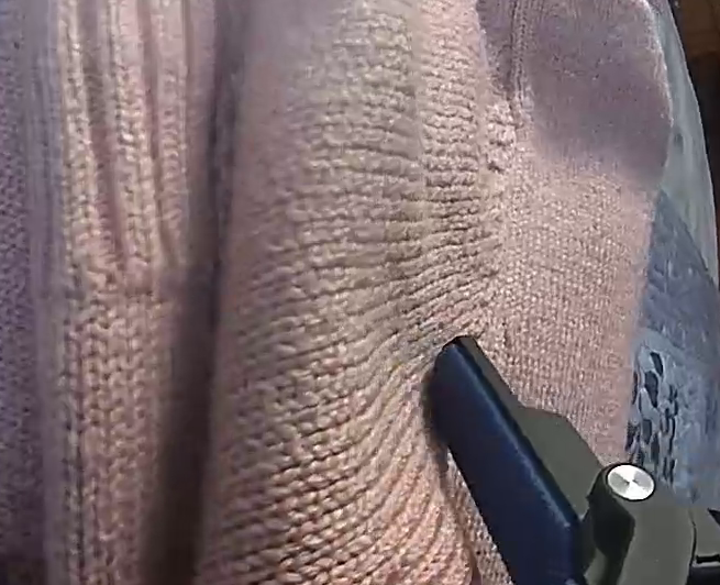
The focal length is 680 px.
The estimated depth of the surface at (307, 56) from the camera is 9.4 cm.
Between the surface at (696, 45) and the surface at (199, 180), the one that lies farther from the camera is the surface at (696, 45).
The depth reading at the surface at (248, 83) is 9.8 cm.
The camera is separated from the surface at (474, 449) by 10.3 cm.
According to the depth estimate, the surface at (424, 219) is 11.3 cm from the camera.
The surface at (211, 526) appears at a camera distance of 8.6 cm.
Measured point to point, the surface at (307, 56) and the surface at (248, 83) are 1.0 cm apart.
